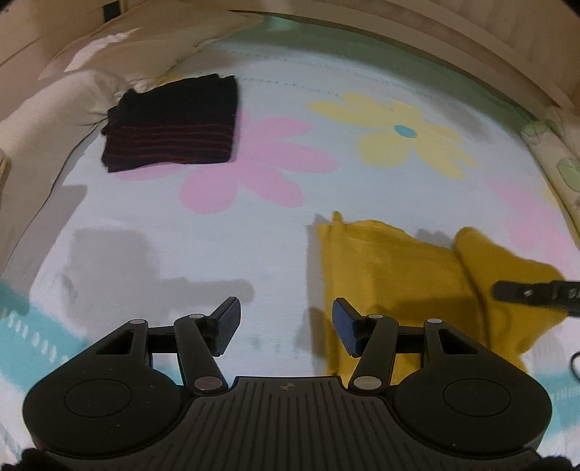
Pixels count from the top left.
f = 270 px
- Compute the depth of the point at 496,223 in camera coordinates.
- I'd say 36.1 cm.
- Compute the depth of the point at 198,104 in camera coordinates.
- I'd say 39.0 cm.
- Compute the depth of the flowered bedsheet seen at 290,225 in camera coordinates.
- I'd say 30.3 cm.
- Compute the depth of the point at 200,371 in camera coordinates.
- I'd say 6.7 cm.
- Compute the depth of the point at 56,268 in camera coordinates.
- I'd say 22.8 cm.
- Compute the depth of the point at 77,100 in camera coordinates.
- I'd say 29.7 cm.
